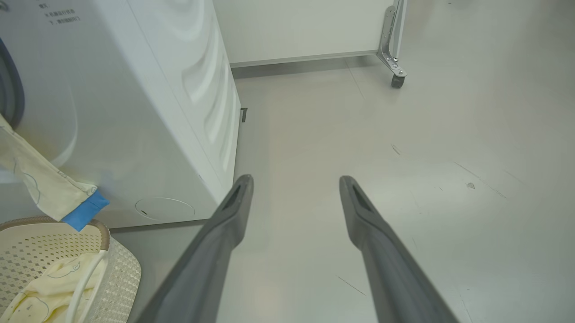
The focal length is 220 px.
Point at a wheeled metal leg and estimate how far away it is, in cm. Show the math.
Location: (384, 53)
Edges: (384, 18), (395, 87)
Span in pixels = sqrt((395 - 384)^2 + (87 - 18)^2) = 70 px
Real span ≈ 25.2 cm
Depth = focal length * real span / span in pixels = 220 * 25.2 / 70 = 79.2 cm
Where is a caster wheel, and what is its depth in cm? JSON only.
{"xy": [398, 80], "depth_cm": 78.7}
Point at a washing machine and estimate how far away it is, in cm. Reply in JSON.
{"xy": [120, 101], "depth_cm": 24.4}
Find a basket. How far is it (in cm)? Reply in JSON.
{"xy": [41, 240], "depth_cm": 39.6}
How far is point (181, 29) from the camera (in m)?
0.33
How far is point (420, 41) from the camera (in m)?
1.06
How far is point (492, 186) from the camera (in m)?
0.52
